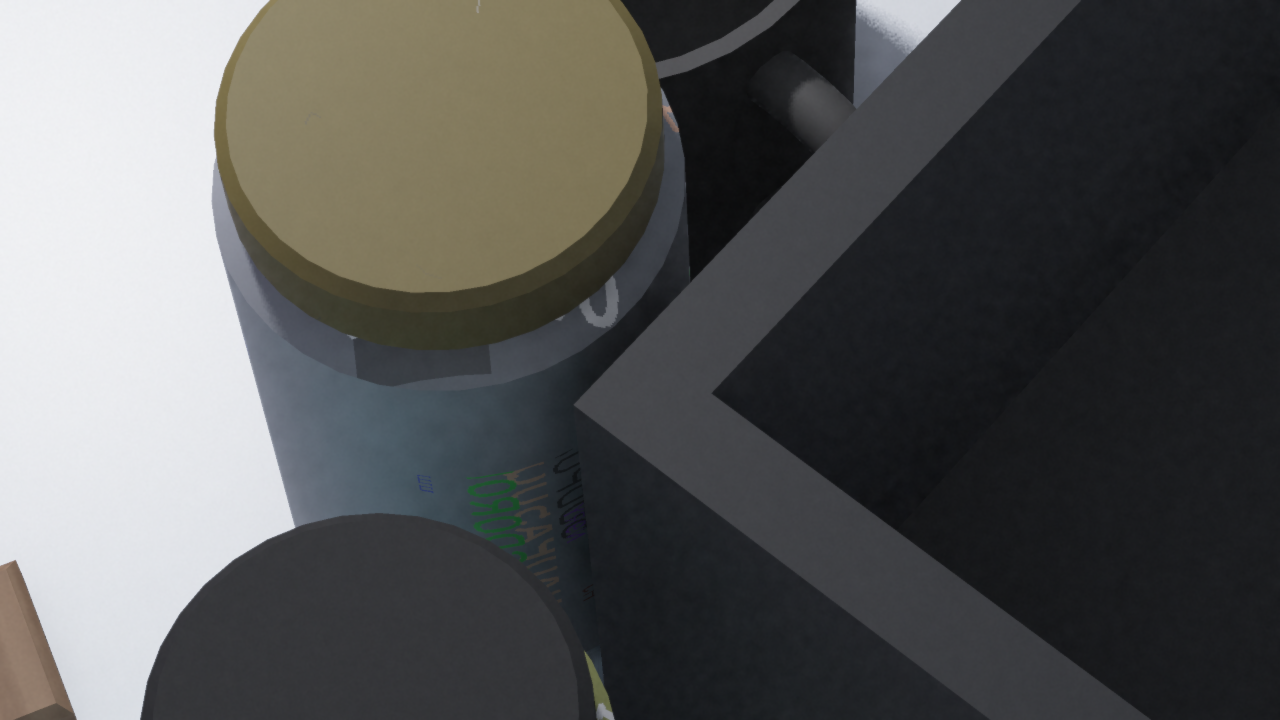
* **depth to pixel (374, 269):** 0.517m
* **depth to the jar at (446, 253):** 0.518m
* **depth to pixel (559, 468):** 0.560m
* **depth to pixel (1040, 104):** 0.556m
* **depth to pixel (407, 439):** 0.545m
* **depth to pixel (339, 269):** 0.517m
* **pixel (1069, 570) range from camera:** 0.628m
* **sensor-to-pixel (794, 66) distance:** 0.601m
